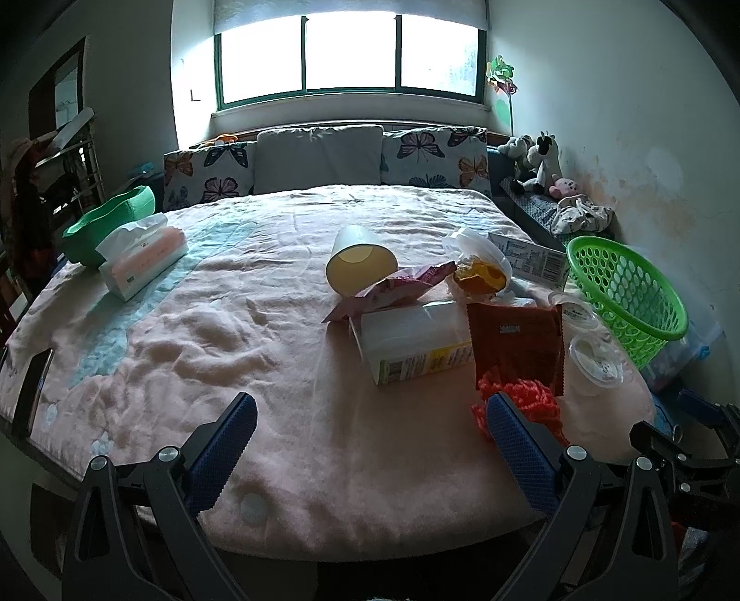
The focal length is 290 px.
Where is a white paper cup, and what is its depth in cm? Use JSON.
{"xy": [360, 261], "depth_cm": 29.2}
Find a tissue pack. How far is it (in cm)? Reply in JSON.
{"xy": [137, 251], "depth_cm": 33.4}
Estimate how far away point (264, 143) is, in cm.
107.1
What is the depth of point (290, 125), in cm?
155.6
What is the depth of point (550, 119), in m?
1.03
